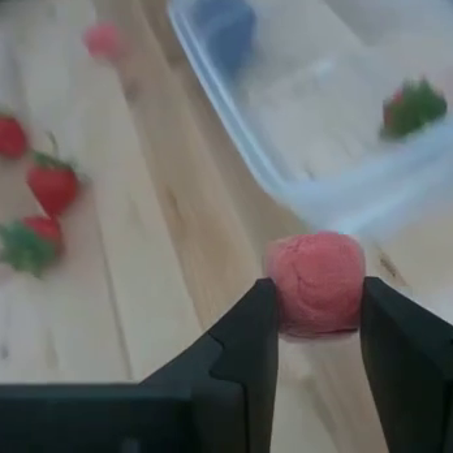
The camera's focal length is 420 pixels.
width of the pinkish fruit, in mm? Number only. -> 21
Distance of the pinkish fruit from the lens, in mm? Number only. -> 102
